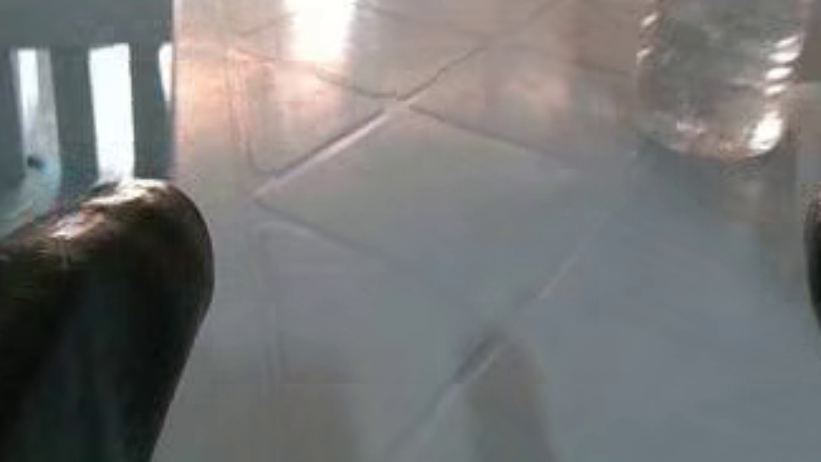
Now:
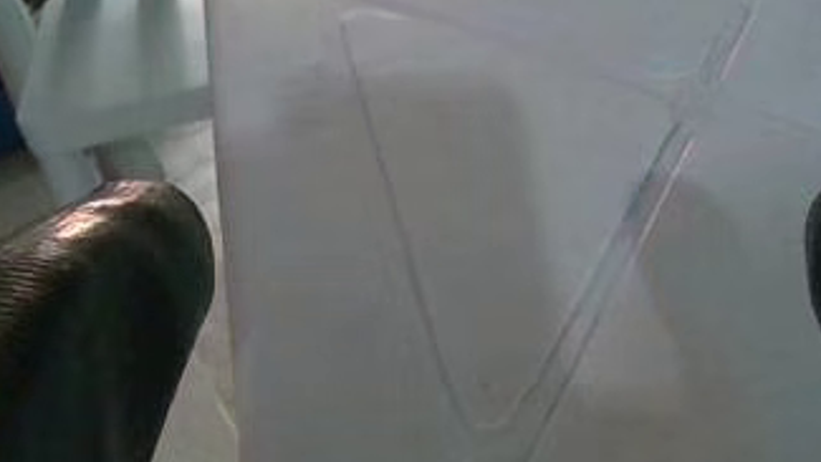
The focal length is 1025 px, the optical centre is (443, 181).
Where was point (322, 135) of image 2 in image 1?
[238, 304]
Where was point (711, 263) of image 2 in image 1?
[493, 425]
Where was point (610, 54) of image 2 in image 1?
[454, 282]
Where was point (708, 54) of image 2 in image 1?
[523, 293]
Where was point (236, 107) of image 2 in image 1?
hidden
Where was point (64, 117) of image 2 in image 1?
out of view
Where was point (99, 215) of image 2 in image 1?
on the gripper
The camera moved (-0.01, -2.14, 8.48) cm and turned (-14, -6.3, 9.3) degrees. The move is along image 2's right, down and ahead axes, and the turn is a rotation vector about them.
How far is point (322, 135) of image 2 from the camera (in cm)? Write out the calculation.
In image 1: (238, 304)
Lens distortion: small
Without the rotation = (238, 304) rotated by (14, 6.3, -9.3) degrees = (355, 75)
Shift in y = 75 - 135 = -60 px
Pixels from centre = 75 - 181 = -106 px
Depth = (focal length × move down - pixels from centre × move ahead) / shift = (1025 × (-2.14) - (-106) × 8.48) / (-60) = (-2193.5 - (-898.88)) / (-60) = -1294.62 / (-60) = 21.6 cm
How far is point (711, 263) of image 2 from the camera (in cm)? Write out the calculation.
In image 1: (493, 425)
Lens distortion: small
Without the rotation = (493, 425) rotated by (14, 6.3, -9.3) degrees = (623, 152)
Shift in y = 152 - 263 = -111 px
Pixels from centre = 152 - 181 = -29 px
Depth = (focal length × move down - pixels from centre × move ahead) / shift = (1025 × (-2.14) - (-29) × 8.48) / (-111) = (-2193.5 - (-245.92)) / (-111) = -1947.58 / (-111) = 17.5 cm
